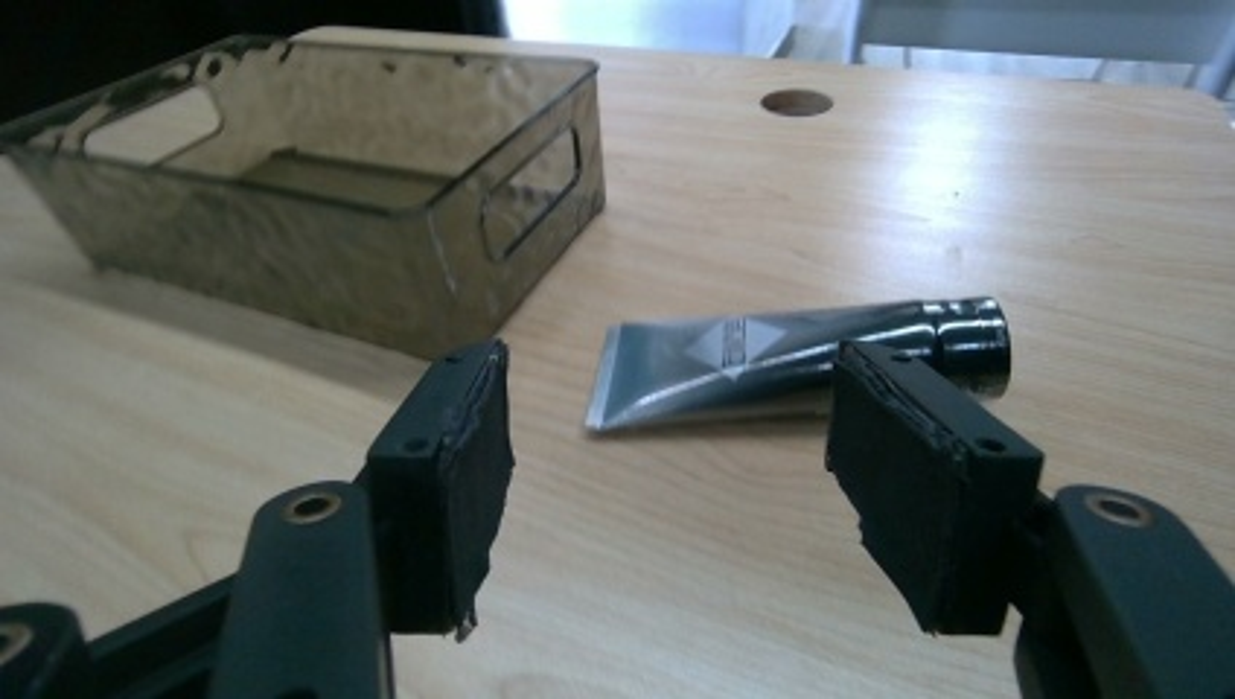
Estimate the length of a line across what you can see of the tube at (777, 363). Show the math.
Physical size ≈ 14.1 cm
Edge pixels: (597, 378), (1009, 344)
Apparent size = √((1009 − 597)² + (378 − 344)²) = 413 px
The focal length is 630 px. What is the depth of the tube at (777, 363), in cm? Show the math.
Depth = focal length × physical size / apparent size = 630 × 14.1 / 413 = 21.5 cm
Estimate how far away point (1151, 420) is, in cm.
22.0
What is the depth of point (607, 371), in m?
0.242
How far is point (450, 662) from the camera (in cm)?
17.8
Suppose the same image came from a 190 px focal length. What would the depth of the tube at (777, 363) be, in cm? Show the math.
Depth = focal length × physical size / apparent size = 190 × 14.1 / 413 = 6.5 cm
